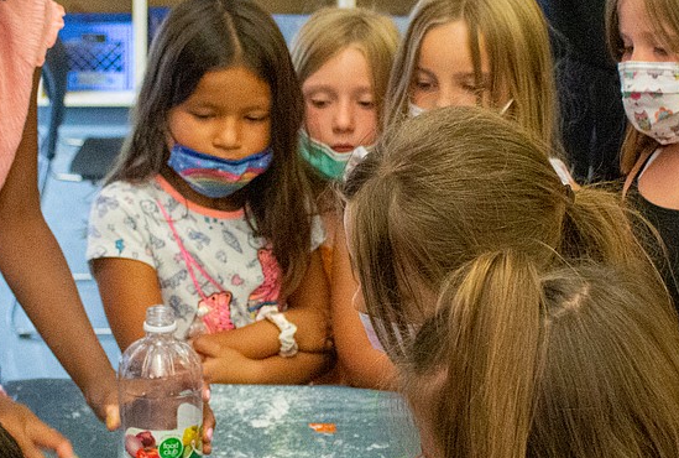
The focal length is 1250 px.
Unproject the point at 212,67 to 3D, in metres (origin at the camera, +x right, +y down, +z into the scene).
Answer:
(-0.19, -0.24, 1.88)

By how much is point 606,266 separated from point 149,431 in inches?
19.7

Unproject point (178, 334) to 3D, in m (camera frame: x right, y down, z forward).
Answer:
(-0.25, 0.16, 1.92)

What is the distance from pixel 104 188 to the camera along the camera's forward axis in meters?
2.00

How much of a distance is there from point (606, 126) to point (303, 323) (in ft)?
2.79

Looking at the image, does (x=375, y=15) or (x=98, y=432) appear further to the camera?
(x=375, y=15)

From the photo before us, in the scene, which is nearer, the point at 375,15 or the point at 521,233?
the point at 521,233

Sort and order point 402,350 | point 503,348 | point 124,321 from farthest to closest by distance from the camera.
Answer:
point 124,321, point 402,350, point 503,348

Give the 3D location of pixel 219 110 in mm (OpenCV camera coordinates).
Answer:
(-183, -180, 1887)

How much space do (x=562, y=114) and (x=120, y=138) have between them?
225cm

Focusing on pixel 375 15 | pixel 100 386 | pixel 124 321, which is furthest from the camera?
pixel 375 15

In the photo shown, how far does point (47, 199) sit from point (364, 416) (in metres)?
3.35

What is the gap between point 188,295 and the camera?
6.39 ft

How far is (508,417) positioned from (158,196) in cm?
111

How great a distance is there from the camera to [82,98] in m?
5.29

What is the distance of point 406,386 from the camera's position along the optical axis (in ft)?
3.61

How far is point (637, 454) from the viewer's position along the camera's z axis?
0.97m

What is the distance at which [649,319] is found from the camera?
1001 millimetres

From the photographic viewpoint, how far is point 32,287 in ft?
5.35

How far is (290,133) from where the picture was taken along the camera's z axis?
76.1 inches

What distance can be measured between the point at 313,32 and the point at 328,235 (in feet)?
1.30

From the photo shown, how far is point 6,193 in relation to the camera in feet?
5.34
